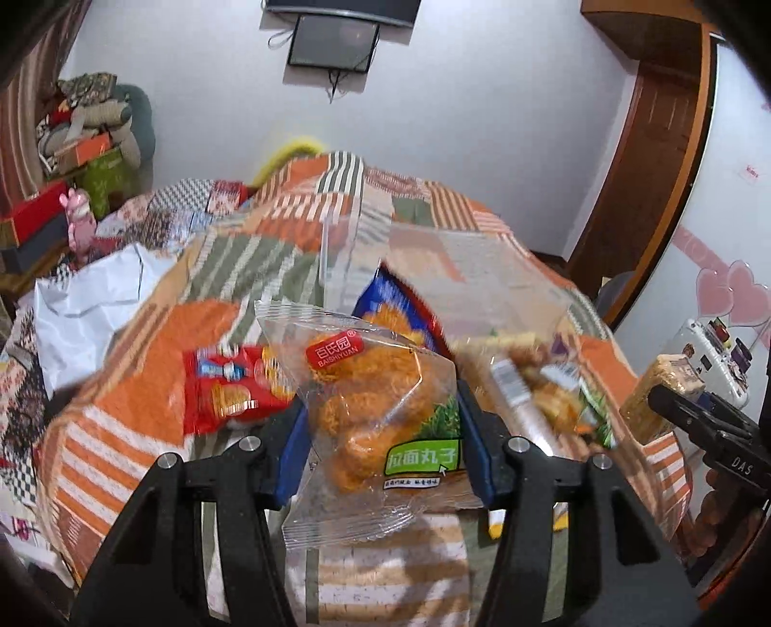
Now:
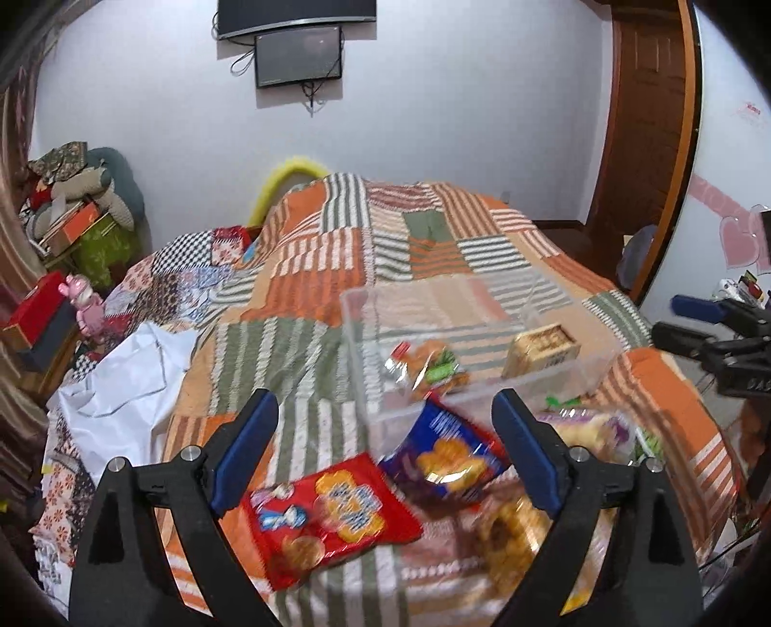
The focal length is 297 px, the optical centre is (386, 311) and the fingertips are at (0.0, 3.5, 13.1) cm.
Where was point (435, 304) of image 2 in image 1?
[405, 266]
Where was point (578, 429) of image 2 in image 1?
[516, 336]
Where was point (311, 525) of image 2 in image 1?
[246, 380]
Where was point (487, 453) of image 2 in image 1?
[425, 330]
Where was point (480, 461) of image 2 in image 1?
[419, 333]
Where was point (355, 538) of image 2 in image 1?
[286, 397]
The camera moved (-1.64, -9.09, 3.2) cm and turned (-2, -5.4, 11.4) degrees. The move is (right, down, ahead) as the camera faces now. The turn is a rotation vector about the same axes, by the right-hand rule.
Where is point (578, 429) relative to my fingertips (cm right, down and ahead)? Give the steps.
Match in image 1: (516, 336)
Lens distortion: too large to triangulate
Depth by eye ≈ 16.0 cm
Right of the camera ≈ 13.2 cm
Down from the camera ≈ 8.1 cm
Offset = (right, down, depth) - fingertips = (13.2, 8.1, 16.0) - (0.0, 3.5, 13.1) = (13.2, 4.6, 2.9) cm
Between the fingers? no
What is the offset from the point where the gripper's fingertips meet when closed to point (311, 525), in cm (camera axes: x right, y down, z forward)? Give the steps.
Match in image 1: (246, 380)
Lens distortion: too large to triangulate
Depth by eye ≈ 15.9 cm
Right of the camera ≈ -5.1 cm
Down from the camera ≈ 14.6 cm
Offset = (right, down, depth) - fingertips = (-5.1, 14.6, 15.9) - (0.0, 3.5, 13.1) = (-5.1, 11.1, 2.8) cm
Between the fingers? no
